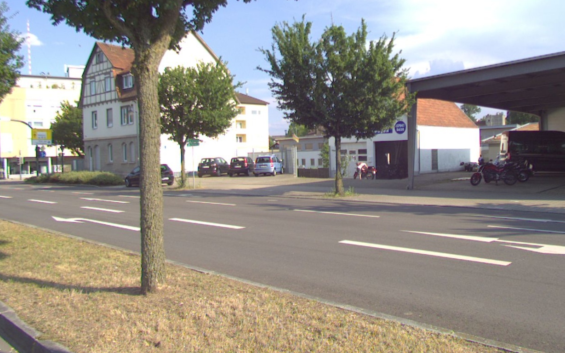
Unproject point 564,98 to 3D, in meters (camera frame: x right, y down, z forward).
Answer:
(16.80, -4.52, 25.83)

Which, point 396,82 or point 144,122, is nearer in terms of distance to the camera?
point 144,122

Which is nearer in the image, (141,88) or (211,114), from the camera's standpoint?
(141,88)

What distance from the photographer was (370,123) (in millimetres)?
18168

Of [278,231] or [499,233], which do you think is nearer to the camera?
[499,233]

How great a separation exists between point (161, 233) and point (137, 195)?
6.11 metres

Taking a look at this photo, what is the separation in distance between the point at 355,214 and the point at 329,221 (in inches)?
61.4

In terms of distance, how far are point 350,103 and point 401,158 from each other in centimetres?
2716

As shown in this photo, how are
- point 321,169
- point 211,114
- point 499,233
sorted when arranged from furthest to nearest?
point 321,169
point 211,114
point 499,233

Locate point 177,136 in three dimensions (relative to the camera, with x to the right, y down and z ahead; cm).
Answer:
(-597, -223, 2679)

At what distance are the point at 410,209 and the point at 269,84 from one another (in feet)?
31.8

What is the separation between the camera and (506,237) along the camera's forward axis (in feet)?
27.5

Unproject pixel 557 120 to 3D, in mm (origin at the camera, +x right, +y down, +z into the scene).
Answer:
(21024, -4138, 33285)

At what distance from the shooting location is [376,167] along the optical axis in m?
36.5

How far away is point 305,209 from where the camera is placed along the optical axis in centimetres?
1504

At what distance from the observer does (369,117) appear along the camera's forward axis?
17511 mm

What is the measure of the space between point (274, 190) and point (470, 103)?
11781 millimetres

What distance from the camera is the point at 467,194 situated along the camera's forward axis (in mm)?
17548

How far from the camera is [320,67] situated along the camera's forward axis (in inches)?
730

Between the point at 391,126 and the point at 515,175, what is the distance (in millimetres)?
6298

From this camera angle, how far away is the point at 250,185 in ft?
94.3

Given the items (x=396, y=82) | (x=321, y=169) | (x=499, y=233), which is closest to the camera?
(x=499, y=233)

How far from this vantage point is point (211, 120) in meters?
25.4
